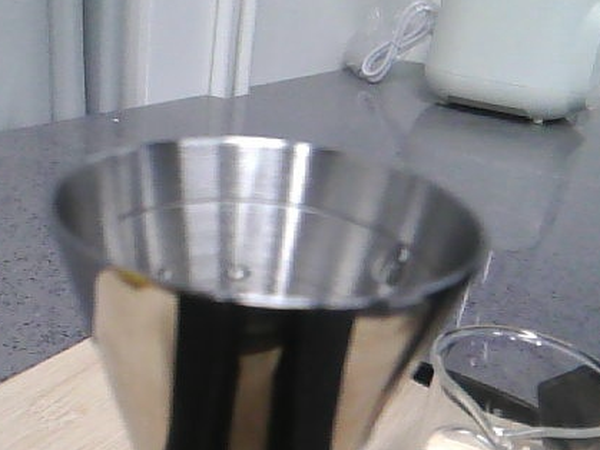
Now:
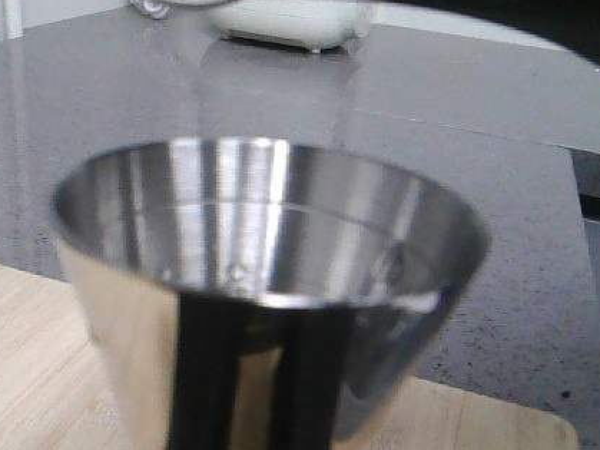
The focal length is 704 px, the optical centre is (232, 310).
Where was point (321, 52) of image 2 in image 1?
[544, 122]
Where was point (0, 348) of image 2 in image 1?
hidden
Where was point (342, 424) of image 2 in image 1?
on the gripper
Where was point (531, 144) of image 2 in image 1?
out of view
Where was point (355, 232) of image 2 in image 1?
moved
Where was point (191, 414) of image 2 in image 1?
on the gripper
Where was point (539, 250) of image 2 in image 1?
out of view
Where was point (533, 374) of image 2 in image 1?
out of view
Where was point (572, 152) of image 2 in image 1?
out of view
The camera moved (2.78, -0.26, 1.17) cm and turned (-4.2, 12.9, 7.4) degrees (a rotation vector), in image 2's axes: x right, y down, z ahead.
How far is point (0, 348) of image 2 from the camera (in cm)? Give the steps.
Match in image 1: hidden, so can't triangulate
Estimated depth ≈ 26.7 cm
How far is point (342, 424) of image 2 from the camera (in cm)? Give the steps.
Match in image 1: it moves with the camera, so can't triangulate
Estimated depth ≈ 7.4 cm
